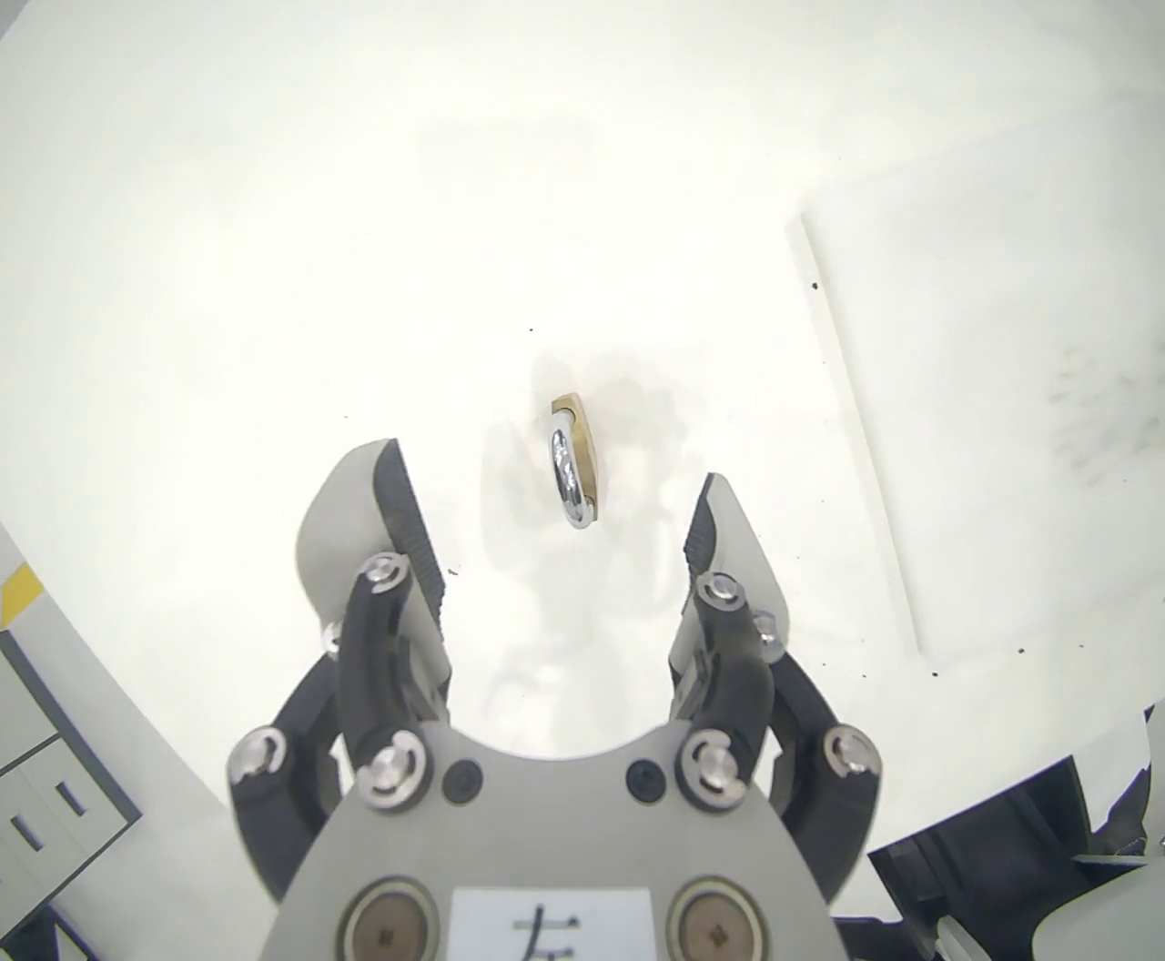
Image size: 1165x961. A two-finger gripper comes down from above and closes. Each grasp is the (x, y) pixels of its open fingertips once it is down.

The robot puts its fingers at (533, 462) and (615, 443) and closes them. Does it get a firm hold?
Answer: Yes

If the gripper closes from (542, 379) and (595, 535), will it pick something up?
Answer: Yes

